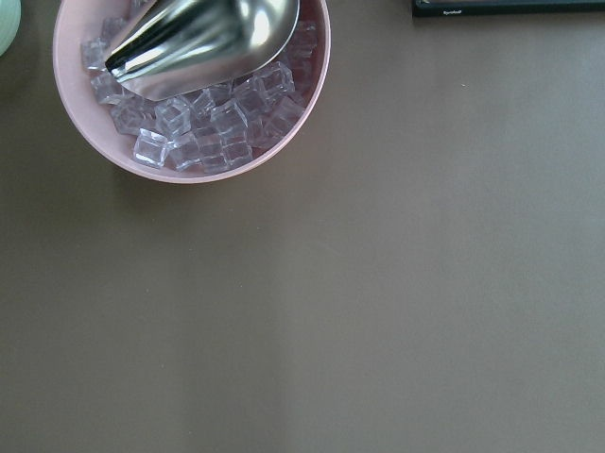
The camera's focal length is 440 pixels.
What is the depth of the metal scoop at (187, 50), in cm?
34.8
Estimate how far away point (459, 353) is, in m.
0.39
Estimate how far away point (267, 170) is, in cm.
40.9
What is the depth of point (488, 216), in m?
0.40
